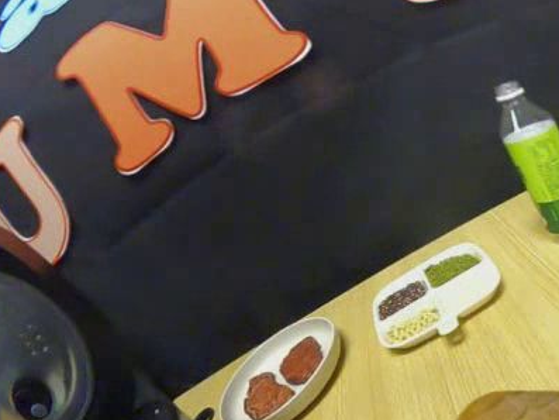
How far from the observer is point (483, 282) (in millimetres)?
448

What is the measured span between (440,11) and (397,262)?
17.62 inches

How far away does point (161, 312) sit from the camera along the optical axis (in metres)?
0.797

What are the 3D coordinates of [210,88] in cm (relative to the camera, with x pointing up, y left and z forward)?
(21.1, 12.2, 68.0)

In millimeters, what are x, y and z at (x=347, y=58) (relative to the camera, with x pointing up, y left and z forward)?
(254, -77, 643)

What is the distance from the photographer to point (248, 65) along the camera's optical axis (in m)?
0.663

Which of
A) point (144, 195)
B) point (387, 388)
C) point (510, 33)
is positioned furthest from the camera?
point (144, 195)

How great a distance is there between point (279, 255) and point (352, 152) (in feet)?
0.709

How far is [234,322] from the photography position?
0.783 metres

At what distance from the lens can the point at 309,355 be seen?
564 millimetres

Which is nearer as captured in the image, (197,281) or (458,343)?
(458,343)

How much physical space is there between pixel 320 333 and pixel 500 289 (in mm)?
263

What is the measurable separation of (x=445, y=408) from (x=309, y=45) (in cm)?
57.3

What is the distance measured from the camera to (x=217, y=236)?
0.742 m

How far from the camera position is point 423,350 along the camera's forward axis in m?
0.433

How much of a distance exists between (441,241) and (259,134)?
33.6cm

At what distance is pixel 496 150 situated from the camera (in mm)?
639

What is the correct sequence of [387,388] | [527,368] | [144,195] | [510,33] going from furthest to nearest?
[144,195] > [510,33] > [387,388] > [527,368]

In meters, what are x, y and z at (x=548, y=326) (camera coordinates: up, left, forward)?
(-0.113, -0.232, 0.331)

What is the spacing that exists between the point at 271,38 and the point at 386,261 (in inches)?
17.48

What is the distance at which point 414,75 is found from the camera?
2.075 feet

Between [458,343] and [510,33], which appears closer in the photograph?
[458,343]

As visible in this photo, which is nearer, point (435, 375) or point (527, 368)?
point (527, 368)
